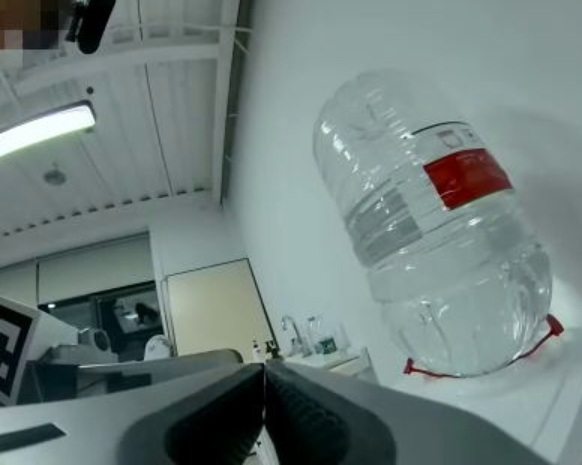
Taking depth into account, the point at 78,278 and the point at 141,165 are 5.8 ft apart.
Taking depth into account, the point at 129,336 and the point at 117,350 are 0.8 ft apart.
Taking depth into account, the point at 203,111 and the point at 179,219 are 4.5 ft apart.
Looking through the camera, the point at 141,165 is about 6.7 ft away.
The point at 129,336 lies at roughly 7.1 ft from the camera.
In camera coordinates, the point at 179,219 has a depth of 8.6 ft.
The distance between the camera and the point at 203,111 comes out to 6.0 ft.
